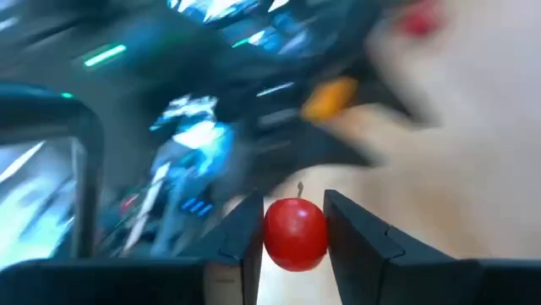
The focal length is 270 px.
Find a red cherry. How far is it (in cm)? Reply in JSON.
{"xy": [296, 238], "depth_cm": 8.8}
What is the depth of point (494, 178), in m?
0.157
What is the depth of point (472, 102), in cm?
18.9
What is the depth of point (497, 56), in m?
0.187
